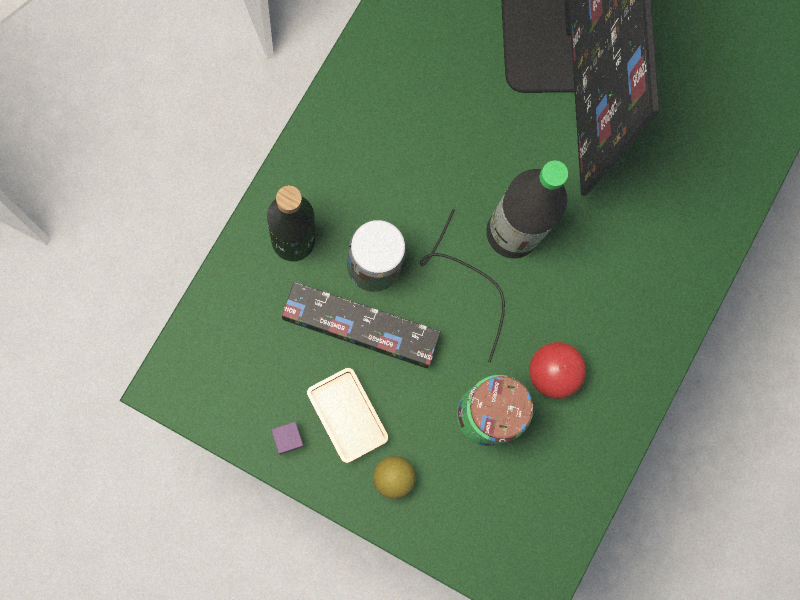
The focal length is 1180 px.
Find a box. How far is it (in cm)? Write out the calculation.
Pixel: (360, 325)
Endpoints: (287, 300), (434, 350)
Size in pixels = sqrt((434 - 287)^2 + (350 - 300)^2) = 155 px
True size ≈ 20.7 cm
Depth = focal length * true size / size in pixels = 1180 * 20.7 / 155 = 157.6 cm
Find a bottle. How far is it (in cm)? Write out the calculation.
Pixel: (528, 210)
Endpoints: (507, 189), (552, 226)
Size in pixels = sqrt((552 - 507)^2 + (226 - 189)^2) = 58 px
True size ≈ 7.2 cm
Depth = focal length * true size / size in pixels = 1180 * 7.2 / 58 = 146.5 cm
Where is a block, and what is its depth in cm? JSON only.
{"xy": [287, 438], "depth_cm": 155.5}
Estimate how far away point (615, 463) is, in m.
1.611
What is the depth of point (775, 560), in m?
2.271
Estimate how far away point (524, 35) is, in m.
1.697
